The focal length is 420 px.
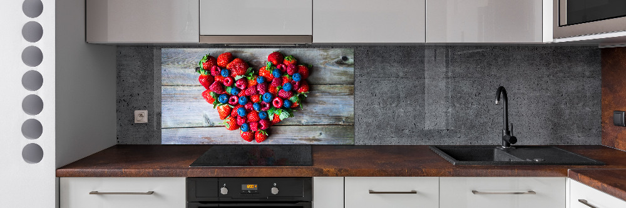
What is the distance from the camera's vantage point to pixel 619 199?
1.32 meters

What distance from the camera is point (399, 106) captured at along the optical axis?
2.25 meters

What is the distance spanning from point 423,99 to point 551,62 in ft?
2.27

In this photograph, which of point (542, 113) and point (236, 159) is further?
point (542, 113)

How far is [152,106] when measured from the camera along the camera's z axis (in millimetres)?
2254

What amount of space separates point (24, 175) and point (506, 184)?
6.21ft

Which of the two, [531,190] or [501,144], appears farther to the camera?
[501,144]

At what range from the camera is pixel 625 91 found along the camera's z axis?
204cm

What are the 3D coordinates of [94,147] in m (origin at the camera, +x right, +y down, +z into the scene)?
(-1.03, 0.20, 2.01)

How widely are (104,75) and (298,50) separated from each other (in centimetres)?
98

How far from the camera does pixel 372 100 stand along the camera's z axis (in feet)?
7.38

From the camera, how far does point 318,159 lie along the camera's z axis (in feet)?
6.00

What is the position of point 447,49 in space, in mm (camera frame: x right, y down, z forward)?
(708, -286, 2227)

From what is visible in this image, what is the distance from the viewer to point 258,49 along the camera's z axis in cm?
223

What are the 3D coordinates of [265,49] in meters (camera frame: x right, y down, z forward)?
(-0.25, -0.29, 2.23)

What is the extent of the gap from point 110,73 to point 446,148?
5.77 ft

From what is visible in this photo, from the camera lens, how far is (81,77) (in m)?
1.88

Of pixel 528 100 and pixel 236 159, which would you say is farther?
pixel 528 100

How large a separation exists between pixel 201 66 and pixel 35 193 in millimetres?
920

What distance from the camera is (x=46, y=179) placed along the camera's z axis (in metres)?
1.66

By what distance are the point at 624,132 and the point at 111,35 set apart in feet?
8.02
